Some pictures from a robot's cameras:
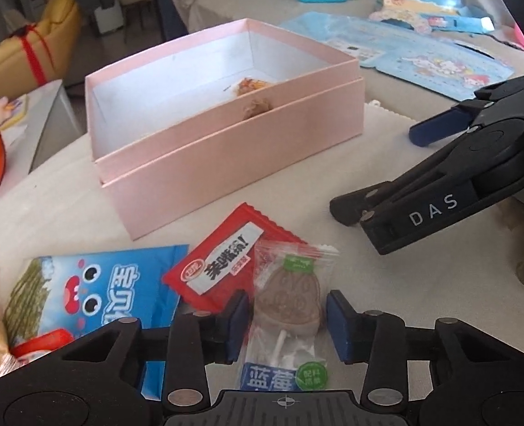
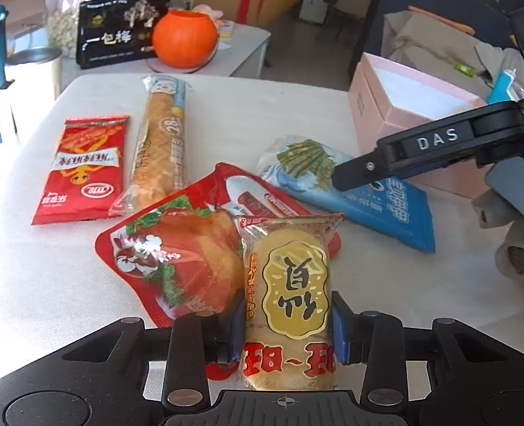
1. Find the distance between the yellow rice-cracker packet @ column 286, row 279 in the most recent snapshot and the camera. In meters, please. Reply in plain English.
The yellow rice-cracker packet @ column 286, row 279 in the most recent snapshot is at a depth of 0.128 meters.
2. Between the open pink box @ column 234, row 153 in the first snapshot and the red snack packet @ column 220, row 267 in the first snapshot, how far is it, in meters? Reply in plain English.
The straight-line distance between the red snack packet @ column 220, row 267 in the first snapshot and the open pink box @ column 234, row 153 in the first snapshot is 0.078 meters.
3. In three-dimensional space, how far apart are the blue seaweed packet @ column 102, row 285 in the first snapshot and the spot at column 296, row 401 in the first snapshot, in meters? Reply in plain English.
A string stretched from the blue seaweed packet @ column 102, row 285 in the first snapshot to the spot at column 296, row 401 in the first snapshot would measure 0.159 meters.
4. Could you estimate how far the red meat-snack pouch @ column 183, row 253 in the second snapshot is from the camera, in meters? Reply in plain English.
By my estimate, the red meat-snack pouch @ column 183, row 253 in the second snapshot is 0.171 meters from the camera.
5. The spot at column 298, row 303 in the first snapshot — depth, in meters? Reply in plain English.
By my estimate, the spot at column 298, row 303 in the first snapshot is 0.148 meters from the camera.
